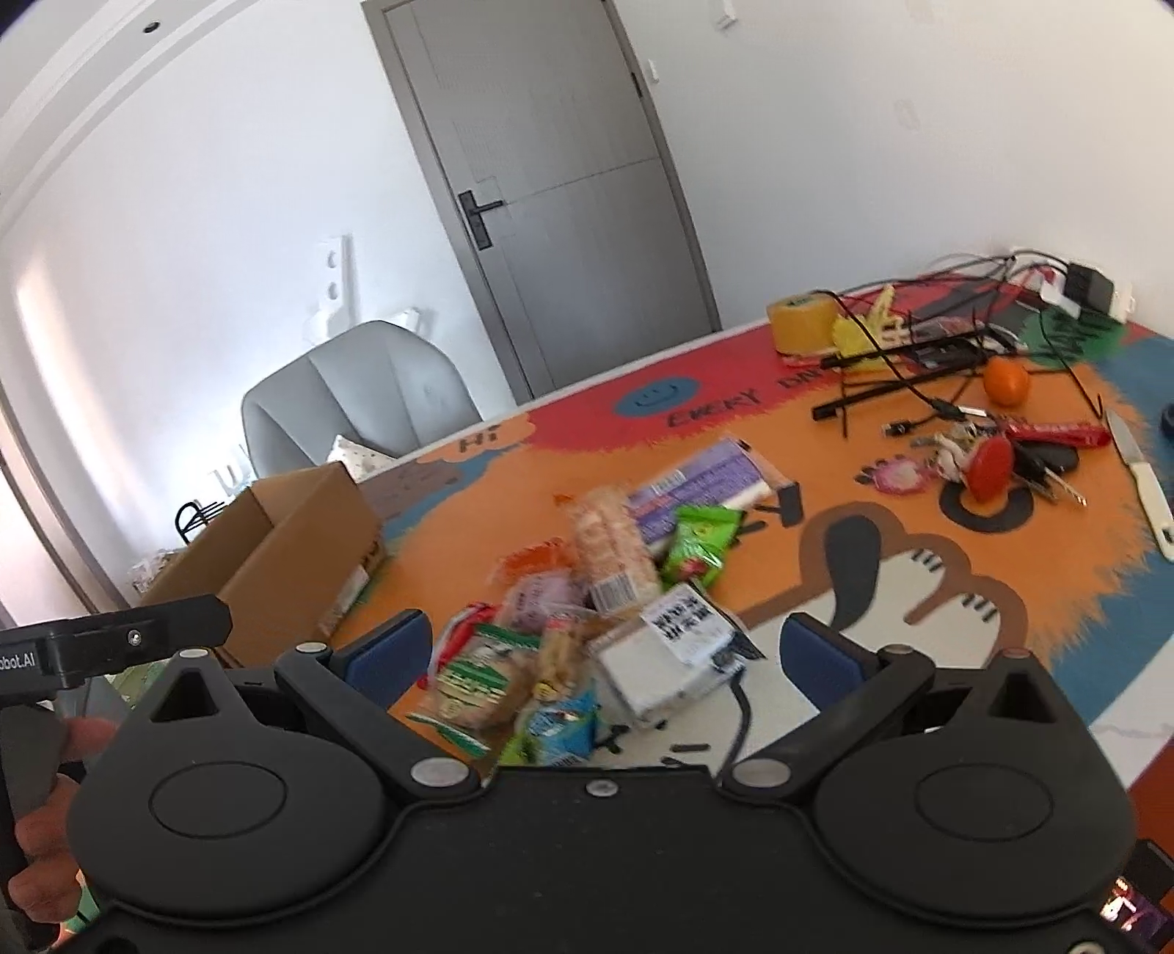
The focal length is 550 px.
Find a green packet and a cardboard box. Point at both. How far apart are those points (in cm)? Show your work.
Green packet: at (706, 531), depth ≈ 31.6 cm
Cardboard box: at (291, 555), depth ≈ 36.7 cm
Gap across the image ≈ 29.9 cm
Depth gap = 36.7 - 31.6 = 5.1 cm
Total distance = sqrt(gap across the image^2 + depth gap^2) = sqrt(29.9^2 + 5.1^2) = 30.3 cm
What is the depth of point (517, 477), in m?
0.53
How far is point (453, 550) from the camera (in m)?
0.46
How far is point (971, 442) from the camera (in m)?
0.30
